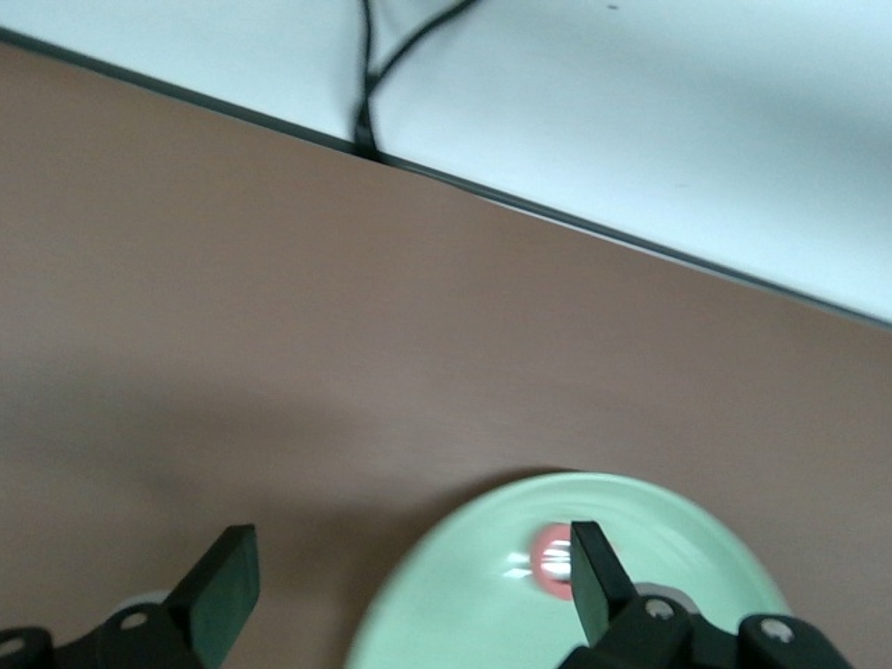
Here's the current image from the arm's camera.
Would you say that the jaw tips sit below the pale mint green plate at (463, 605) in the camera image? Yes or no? No.
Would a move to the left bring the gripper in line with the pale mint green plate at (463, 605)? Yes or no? No.
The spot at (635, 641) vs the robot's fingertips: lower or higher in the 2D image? Lower.
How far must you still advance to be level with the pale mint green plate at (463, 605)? 5.6 centimetres.
